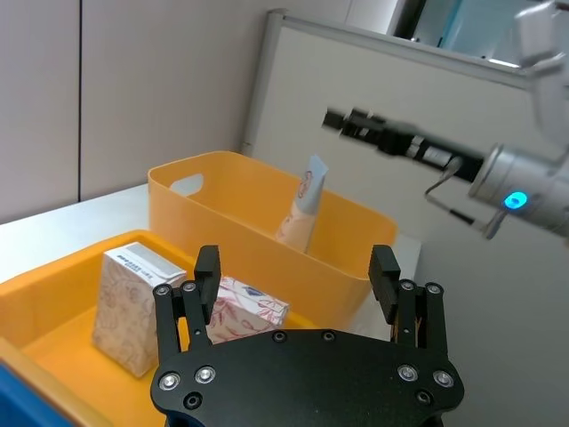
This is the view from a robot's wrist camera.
Quick one: pixel (x=290, y=397) nearer the lens than pixel (x=69, y=52)? True or false?

true

Figure out whether pixel (x=252, y=248) or pixel (x=63, y=224) is nearer the camera. Tell me briefly.

Pixel (x=252, y=248), by the look of it.

From where this photo was taken, how far away is pixel (x=524, y=408)? Round it. Tell me briefly.

Looks like 0.71 m.

Find the distance between pixel (x=252, y=248) and pixel (x=524, y=408). Round it. Tell me briefly.

approx 0.72 m

i need the depth for pixel (x=316, y=318)
Round it. Tell me briefly.

That's 0.37 m.

Please tell me the depth of pixel (x=60, y=88) as seen from the camera. Round it. Tell me briefly.

0.41 m or so.

